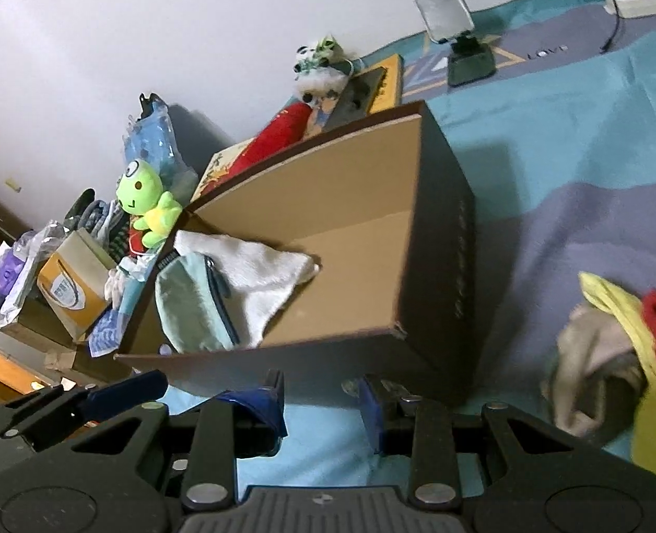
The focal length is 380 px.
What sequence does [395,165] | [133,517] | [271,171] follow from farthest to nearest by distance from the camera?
[271,171], [395,165], [133,517]

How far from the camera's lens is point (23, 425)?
122 mm

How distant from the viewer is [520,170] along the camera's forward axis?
0.315m

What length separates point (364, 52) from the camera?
2.034 feet

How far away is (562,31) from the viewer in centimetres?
39.4

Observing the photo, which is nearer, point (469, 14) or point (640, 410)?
point (640, 410)

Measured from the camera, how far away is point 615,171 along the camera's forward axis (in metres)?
0.248

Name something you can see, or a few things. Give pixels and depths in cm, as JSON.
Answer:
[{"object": "grey sock", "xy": [591, 358], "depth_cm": 15.7}]

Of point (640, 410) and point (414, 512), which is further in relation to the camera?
point (640, 410)

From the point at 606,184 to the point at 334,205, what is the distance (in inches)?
10.30

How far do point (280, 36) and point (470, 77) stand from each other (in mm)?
366

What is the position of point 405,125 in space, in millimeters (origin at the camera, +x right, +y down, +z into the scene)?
(63, -115, 300)

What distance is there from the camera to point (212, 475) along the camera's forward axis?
0.187ft

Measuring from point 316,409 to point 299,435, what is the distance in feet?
0.084

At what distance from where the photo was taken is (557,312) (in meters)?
0.225

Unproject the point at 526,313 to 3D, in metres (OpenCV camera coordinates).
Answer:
(0.135, 0.031, 0.239)

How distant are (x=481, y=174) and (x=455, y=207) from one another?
0.103 m

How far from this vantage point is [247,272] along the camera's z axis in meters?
0.384
